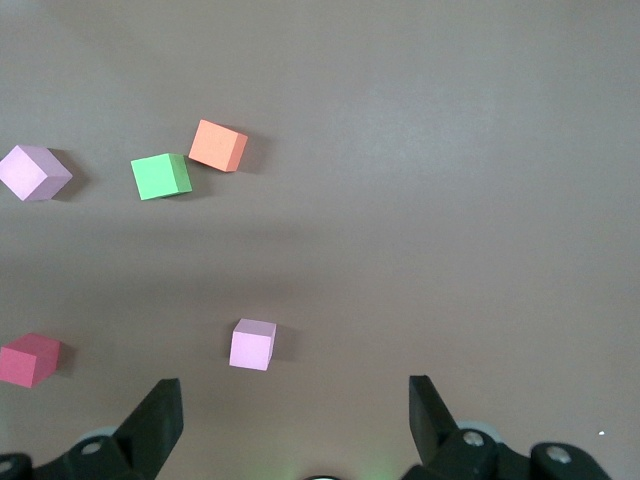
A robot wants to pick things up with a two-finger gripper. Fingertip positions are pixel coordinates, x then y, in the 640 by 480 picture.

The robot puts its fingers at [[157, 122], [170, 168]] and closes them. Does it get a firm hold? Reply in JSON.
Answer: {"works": false, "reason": "finger_hits_object"}

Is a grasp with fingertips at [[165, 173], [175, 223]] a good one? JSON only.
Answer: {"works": false, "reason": "finger_hits_object"}

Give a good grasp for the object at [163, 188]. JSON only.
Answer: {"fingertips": [[158, 151], [171, 200]]}

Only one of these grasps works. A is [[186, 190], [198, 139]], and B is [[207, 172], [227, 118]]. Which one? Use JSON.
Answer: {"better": "B", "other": "finger_hits_object"}

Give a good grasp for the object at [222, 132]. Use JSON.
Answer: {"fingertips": [[211, 172], [229, 121]]}

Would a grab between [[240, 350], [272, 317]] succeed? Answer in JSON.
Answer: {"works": false, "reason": "finger_hits_object"}

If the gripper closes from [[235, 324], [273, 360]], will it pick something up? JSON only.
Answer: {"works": true}

